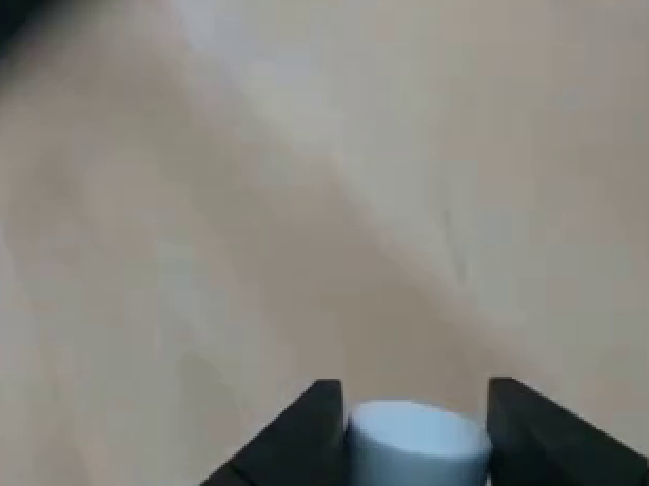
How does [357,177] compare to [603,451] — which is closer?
[603,451]

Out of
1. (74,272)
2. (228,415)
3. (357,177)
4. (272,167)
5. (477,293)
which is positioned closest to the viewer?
(477,293)

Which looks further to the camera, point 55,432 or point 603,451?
point 55,432

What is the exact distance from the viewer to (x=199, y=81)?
0.342 m

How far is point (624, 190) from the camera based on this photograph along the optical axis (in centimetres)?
19.7

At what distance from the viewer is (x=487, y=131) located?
9.21 inches

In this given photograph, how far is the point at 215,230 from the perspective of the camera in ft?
0.913

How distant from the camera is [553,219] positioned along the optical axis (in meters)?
0.203

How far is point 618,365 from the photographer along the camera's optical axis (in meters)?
0.172

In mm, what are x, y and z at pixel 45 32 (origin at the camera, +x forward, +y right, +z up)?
(470, -186, 140)

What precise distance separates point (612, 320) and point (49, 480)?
0.208 m

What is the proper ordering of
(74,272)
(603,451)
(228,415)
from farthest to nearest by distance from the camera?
(74,272)
(228,415)
(603,451)

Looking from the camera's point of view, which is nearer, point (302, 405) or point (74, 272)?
point (302, 405)

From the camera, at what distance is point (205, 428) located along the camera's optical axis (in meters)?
0.229

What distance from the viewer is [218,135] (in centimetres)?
31.0

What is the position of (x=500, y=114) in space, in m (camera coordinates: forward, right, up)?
(0.235, 0.061, 0.044)

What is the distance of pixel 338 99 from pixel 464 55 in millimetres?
54

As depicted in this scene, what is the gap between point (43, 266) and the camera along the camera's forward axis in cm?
32.8

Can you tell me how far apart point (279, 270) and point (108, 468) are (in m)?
0.094

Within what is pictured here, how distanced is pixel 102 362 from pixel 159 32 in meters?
0.201

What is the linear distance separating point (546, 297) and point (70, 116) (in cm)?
29.9

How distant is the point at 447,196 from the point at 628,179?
5.7 cm

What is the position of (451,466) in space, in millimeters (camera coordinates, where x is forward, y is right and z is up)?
(87, 17, -29)
